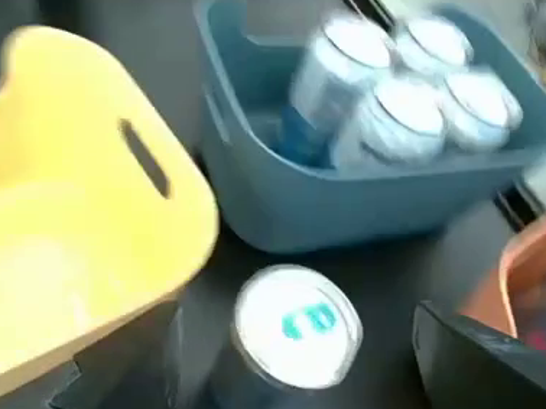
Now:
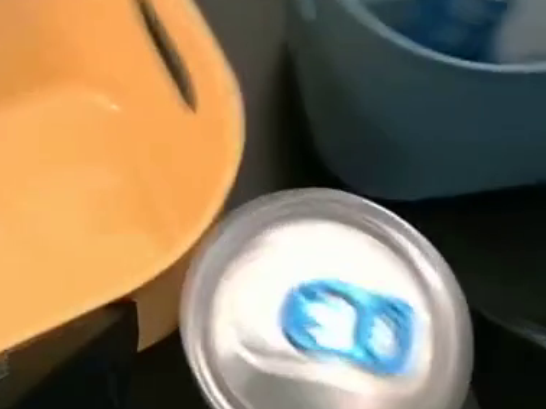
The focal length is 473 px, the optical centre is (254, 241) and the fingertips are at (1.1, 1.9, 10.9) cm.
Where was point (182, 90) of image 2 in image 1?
[158, 185]
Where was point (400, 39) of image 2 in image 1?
[284, 160]
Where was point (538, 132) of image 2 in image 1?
[359, 209]
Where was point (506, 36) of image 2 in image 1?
[336, 154]
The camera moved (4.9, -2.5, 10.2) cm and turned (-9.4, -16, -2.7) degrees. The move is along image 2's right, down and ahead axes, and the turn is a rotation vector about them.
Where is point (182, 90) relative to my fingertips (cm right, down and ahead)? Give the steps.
Same point in image 1: (158, 185)
Lens distortion: small
With the camera's turn undone = (158, 185) rotated by (9.4, 16, 2.7) degrees = (295, 104)
Disparity in x = 295 - 182 = 113 px
Pixels from centre = 295 - 254 = 41 px
Depth = (focal length × move right - pixels from centre × move ahead) / disparity = (473 × 4.9 - 41 × 10.2) / 113 = (2317.7 - 418.2) / 113 = 1899.5 / 113 = 16.8 cm
Right of the camera = (x - centre x) × depth / focal length = (182 - 254) × 16.8 / 473 = -2.6 cm
Down from the camera = (y - centre y) × depth / focal length = (90 - 241) × 16.8 / 473 = -5.4 cm
Offset = (right, down, depth) - fingertips = (-2.6, -5.4, 16.8) - (1.1, 1.9, 10.9) = (-3.7, -7.3, 5.9) cm
Is that point where the fingertips would close? no
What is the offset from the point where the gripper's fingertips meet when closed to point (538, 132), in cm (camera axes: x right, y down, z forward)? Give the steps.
Same point in image 1: (359, 209)
Lens distortion: small, but there's too little parallax to triangulate reliably
Estimated depth ≈ 17.6 cm
Right of the camera = (x - centre x) × depth / focal length = (538 - 254) × 17.6 / 473 = 10.6 cm
Down from the camera = (y - centre y) × depth / focal length = (132 - 241) × 17.6 / 473 = -4.1 cm
Offset = (right, down, depth) - fingertips = (10.6, -4.1, 17.6) - (1.1, 1.9, 10.9) = (9.5, -6.0, 6.7) cm
Is that point where the fingertips would close? no
